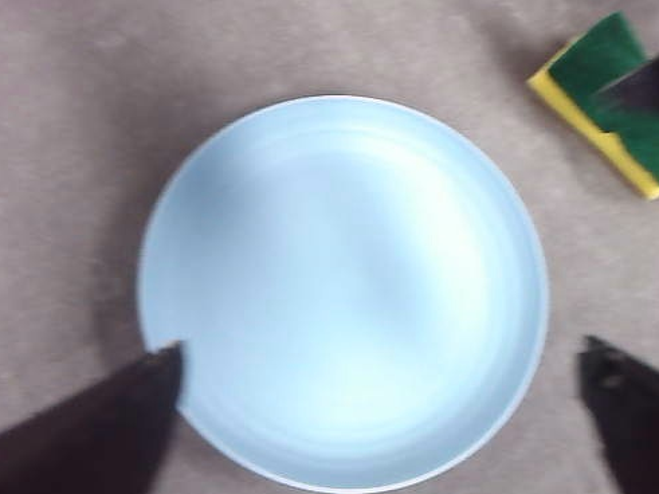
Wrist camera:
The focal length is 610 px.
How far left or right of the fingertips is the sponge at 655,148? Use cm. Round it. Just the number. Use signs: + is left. -16
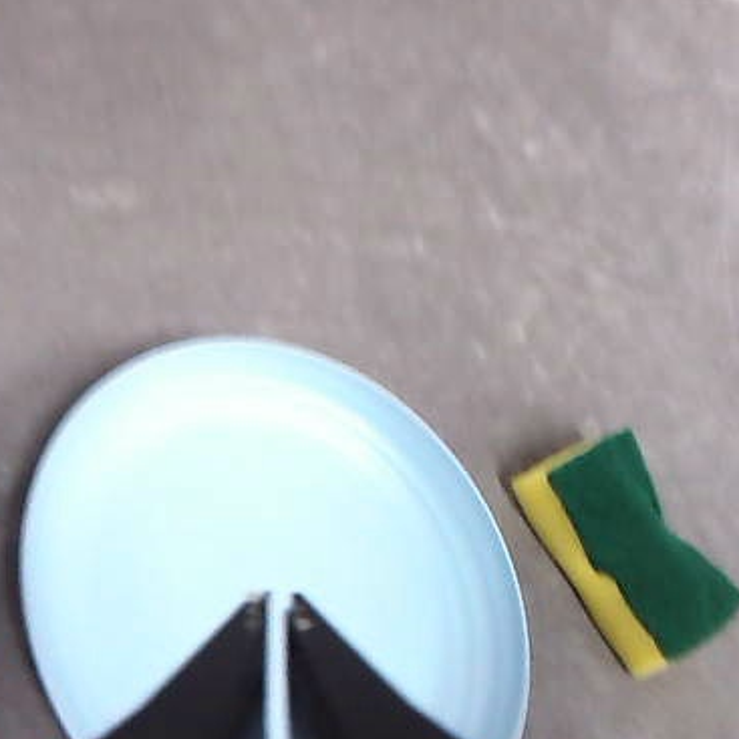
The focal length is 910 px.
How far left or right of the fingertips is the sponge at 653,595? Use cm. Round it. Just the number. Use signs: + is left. -17
